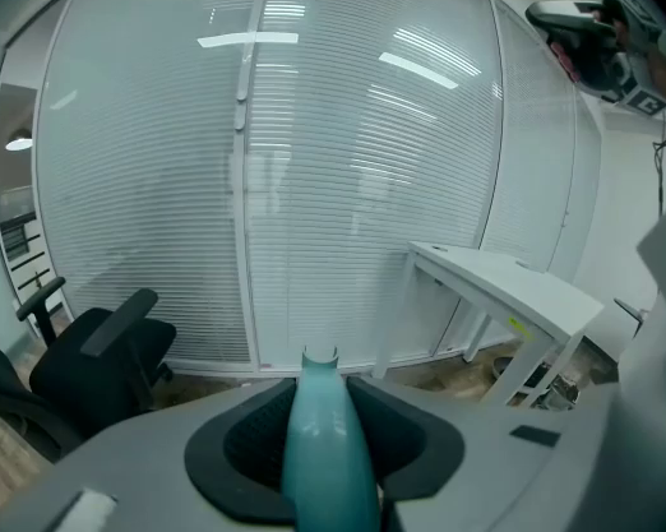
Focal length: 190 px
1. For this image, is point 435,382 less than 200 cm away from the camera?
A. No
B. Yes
B.
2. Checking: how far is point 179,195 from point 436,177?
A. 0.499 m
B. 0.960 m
B.
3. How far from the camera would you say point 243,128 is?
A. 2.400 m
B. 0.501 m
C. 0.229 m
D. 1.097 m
B.
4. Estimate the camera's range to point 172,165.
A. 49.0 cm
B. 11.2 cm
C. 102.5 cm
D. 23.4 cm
A.
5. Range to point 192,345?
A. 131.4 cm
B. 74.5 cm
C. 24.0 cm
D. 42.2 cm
B.
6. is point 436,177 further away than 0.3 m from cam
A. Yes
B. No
A.
